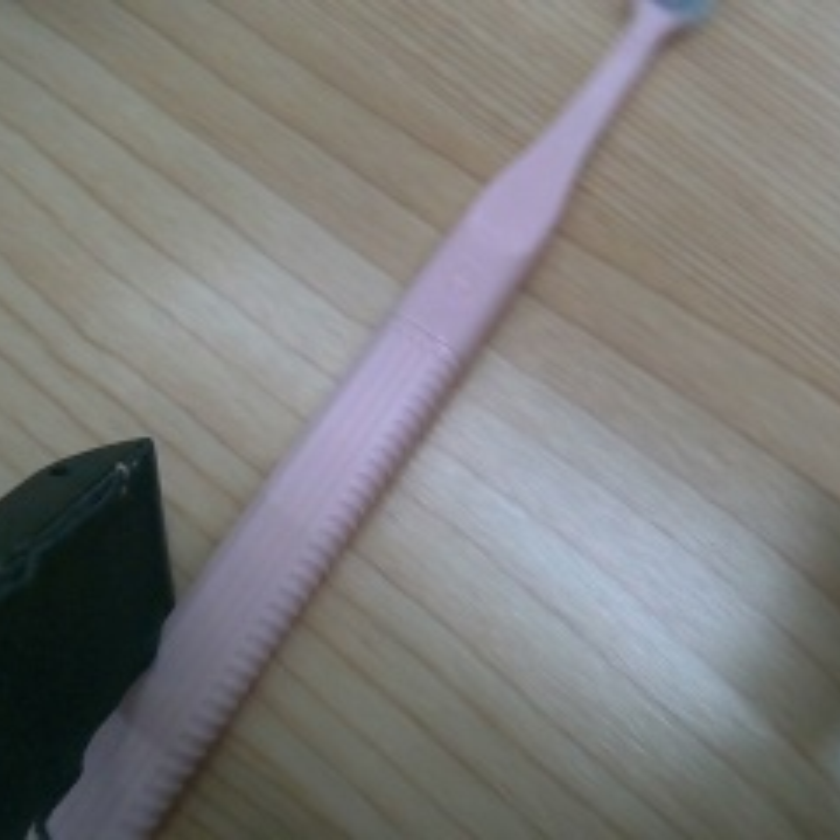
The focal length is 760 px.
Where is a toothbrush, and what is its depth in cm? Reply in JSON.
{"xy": [229, 624], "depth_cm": 9.7}
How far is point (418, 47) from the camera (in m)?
0.13
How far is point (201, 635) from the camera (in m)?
0.10
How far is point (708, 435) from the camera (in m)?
0.11
